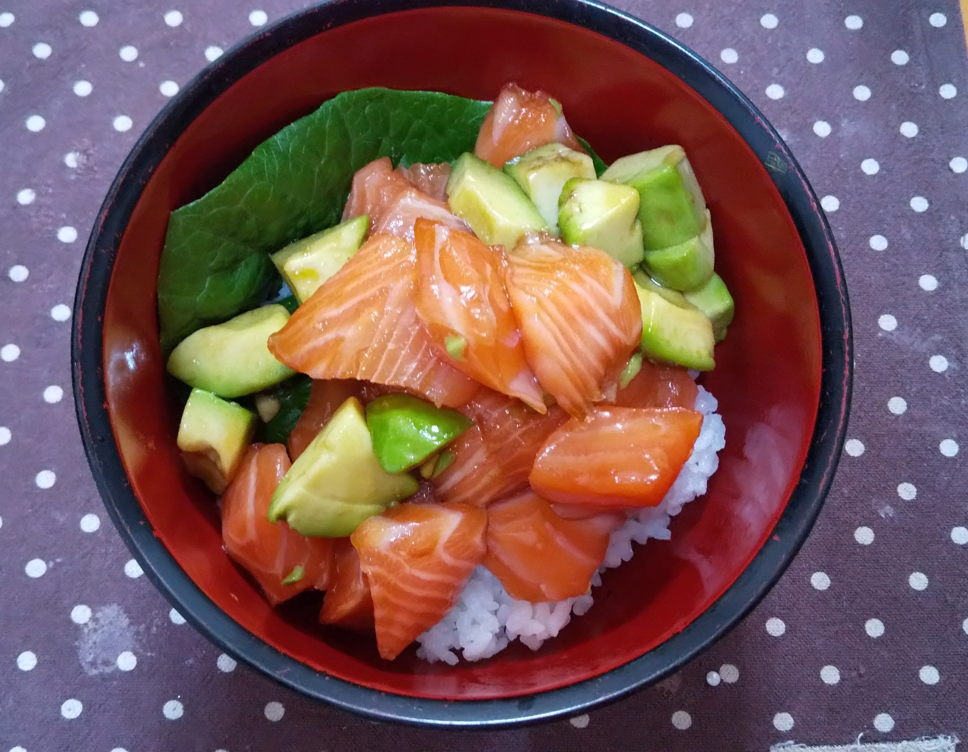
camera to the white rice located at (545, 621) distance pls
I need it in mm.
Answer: about 230 mm
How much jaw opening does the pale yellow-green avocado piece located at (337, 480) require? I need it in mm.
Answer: about 22 mm
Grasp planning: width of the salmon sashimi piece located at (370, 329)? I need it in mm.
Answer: about 28 mm
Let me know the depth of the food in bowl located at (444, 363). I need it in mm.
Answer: about 206 mm
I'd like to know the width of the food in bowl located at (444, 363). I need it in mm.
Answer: about 114 mm
